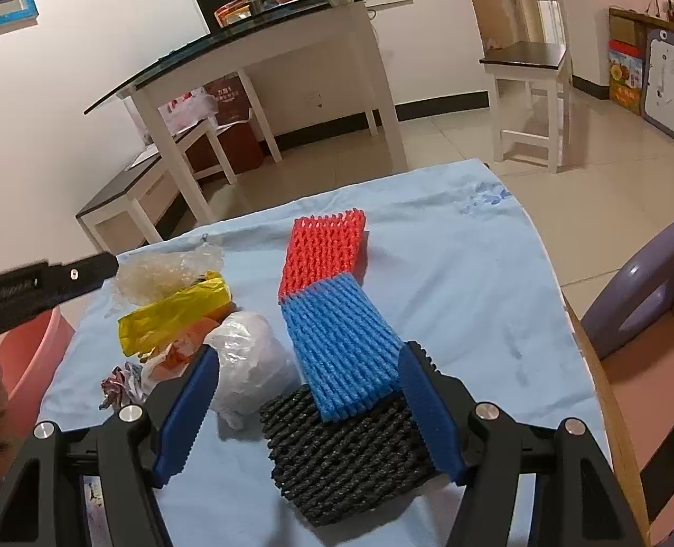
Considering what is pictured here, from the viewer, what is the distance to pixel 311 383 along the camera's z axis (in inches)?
6.00

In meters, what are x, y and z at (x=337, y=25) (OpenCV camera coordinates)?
(0.013, -0.557, 0.575)

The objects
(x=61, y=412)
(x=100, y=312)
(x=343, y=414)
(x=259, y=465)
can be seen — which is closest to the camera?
(x=343, y=414)

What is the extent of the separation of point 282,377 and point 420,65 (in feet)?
6.55

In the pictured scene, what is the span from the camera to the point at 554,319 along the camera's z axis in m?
0.17

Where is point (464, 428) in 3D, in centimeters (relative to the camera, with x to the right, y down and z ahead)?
(3.4, 4.0, 7.4)

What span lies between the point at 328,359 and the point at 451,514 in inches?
4.07

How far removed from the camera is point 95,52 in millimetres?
985

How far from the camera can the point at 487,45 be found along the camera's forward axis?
2265 mm

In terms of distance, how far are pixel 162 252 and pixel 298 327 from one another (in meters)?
0.27

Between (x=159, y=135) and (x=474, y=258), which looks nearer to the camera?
(x=474, y=258)

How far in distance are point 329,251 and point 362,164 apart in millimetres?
1385

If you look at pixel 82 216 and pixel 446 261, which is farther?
pixel 82 216

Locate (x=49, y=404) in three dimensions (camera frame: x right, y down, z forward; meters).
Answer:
(-0.308, 0.147, 0.226)

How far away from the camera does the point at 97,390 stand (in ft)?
0.78

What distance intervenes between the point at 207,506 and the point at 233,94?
74.76 inches

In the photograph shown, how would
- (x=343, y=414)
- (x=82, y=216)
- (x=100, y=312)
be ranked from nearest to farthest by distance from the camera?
1. (x=343, y=414)
2. (x=100, y=312)
3. (x=82, y=216)

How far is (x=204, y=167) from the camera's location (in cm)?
183.8

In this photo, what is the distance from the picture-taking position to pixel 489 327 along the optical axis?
0.19 m

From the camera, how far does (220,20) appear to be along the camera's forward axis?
1.17m

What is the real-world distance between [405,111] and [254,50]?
1.41m

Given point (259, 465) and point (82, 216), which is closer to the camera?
point (259, 465)

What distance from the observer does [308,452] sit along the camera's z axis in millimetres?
137
